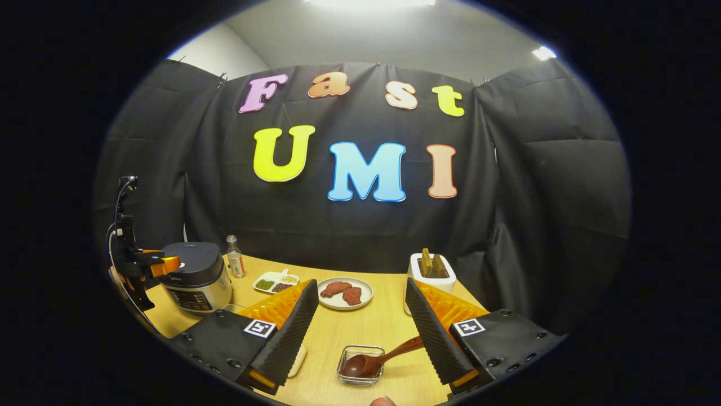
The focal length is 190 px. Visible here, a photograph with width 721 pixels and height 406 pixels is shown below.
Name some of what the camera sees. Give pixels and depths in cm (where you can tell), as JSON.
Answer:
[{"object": "wooden table", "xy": [372, 327], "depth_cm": 39.7}, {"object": "small glass dish", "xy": [344, 376]}, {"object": "small bottle", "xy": [235, 263], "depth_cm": 55.1}, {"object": "cooker", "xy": [197, 276]}, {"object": "wooden spoon", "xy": [374, 361]}, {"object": "white toaster", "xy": [432, 279], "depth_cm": 40.3}]

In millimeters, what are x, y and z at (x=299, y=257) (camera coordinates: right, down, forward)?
(-324, 300, 870)

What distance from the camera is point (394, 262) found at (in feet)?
2.903

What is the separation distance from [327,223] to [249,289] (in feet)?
1.646

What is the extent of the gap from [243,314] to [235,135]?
3.679 ft

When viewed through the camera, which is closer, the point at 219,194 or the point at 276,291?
the point at 276,291

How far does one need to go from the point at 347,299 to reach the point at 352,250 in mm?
369

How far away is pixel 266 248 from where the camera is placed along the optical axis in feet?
2.806

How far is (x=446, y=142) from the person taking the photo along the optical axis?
2.858ft

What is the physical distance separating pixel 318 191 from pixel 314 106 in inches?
21.25

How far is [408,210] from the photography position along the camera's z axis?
2.858ft

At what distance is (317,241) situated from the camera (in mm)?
868

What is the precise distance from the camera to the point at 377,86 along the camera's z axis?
0.848 meters

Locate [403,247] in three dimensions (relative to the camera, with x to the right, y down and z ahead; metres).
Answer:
(0.204, 0.238, 0.882)

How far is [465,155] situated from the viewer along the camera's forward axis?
2.890ft

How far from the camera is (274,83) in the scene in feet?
2.542

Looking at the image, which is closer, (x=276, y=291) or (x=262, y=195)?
(x=276, y=291)
